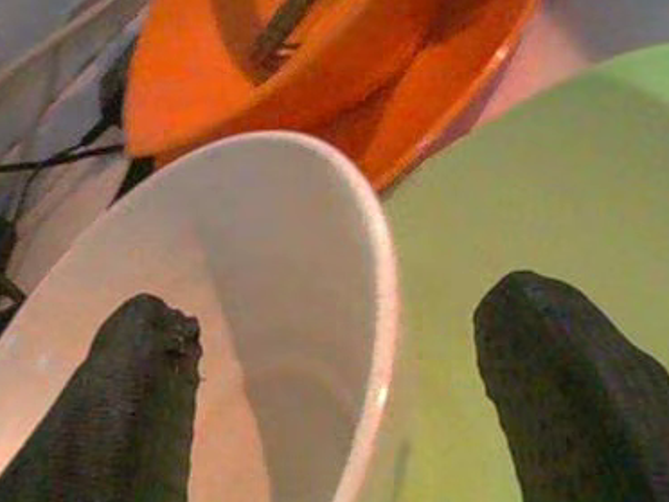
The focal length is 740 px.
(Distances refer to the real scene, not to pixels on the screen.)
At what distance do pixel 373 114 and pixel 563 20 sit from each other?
75 mm

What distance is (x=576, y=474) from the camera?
7.5 cm

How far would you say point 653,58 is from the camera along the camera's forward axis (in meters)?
0.191

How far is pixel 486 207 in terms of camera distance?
0.217 meters

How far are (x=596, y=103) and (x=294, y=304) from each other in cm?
9.8

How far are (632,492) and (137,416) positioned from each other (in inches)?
1.83

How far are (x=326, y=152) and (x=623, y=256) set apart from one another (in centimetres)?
8.0

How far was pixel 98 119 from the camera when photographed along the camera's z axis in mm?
506

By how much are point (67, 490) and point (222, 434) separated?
0.148m

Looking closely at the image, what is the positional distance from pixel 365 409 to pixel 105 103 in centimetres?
43.5

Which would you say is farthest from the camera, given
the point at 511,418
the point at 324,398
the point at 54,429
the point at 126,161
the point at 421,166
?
the point at 126,161

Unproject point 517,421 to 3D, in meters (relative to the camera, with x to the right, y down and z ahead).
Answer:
(0.023, 0.021, 0.092)

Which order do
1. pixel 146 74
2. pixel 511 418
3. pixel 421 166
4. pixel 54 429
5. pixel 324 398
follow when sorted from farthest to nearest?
pixel 146 74
pixel 421 166
pixel 324 398
pixel 511 418
pixel 54 429

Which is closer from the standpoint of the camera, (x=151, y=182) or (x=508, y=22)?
(x=151, y=182)

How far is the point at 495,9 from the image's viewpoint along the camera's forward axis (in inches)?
10.56

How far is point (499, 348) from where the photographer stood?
0.098 meters

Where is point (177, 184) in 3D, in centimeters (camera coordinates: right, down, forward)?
(-4.3, -1.8, 19.5)

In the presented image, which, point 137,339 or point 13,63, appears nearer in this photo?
point 137,339

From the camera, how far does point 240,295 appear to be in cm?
20.0

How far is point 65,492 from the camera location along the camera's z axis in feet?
0.202

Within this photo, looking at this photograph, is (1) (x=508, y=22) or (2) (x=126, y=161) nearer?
(1) (x=508, y=22)

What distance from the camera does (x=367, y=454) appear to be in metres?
0.100

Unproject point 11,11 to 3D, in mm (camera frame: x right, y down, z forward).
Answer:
(-213, -158, 470)
